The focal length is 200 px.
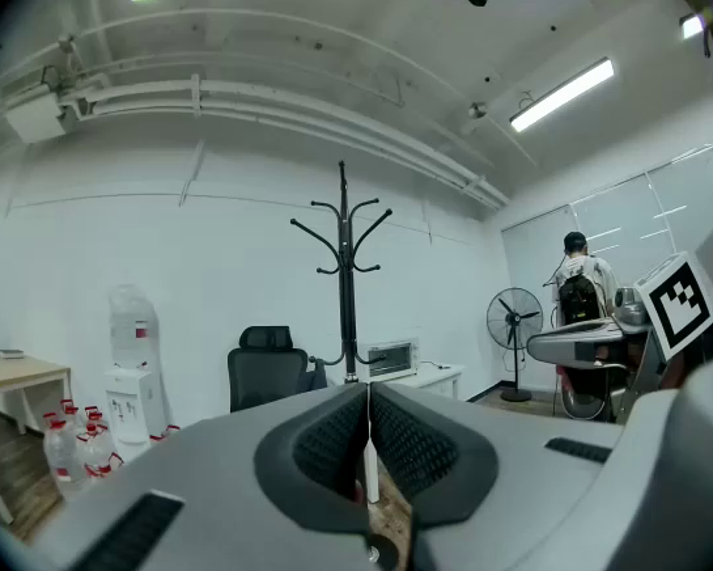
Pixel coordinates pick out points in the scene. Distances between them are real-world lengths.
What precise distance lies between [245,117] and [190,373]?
201.9 centimetres

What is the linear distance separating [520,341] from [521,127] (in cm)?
275.0

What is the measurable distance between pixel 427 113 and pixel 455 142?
22.69 inches

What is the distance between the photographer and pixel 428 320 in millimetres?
2125

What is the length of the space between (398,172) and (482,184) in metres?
1.188

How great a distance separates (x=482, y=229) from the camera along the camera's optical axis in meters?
3.134

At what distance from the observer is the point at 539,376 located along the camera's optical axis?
209.8cm

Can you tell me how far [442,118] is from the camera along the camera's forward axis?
2.186 meters

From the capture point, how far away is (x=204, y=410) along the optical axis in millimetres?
1089

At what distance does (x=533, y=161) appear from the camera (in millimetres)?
1990

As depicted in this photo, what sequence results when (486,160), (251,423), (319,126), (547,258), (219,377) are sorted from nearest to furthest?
(251,423), (219,377), (319,126), (547,258), (486,160)

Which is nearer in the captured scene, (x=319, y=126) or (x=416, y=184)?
(x=319, y=126)

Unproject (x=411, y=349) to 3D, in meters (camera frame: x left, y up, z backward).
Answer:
(-0.390, -0.456, -1.341)

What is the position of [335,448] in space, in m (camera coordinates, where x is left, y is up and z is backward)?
(0.011, -0.076, -0.076)

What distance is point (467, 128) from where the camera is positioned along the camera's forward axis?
224.6 cm

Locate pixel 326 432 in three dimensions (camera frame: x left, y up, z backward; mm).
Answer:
(14, -64, -74)

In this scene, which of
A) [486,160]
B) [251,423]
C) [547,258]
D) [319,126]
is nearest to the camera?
[251,423]

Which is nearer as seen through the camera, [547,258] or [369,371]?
[369,371]

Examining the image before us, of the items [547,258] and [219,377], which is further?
[547,258]

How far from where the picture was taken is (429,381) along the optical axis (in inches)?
47.37

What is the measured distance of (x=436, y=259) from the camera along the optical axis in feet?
7.785

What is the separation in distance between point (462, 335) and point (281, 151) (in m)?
3.026

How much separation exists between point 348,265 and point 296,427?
26.30 inches
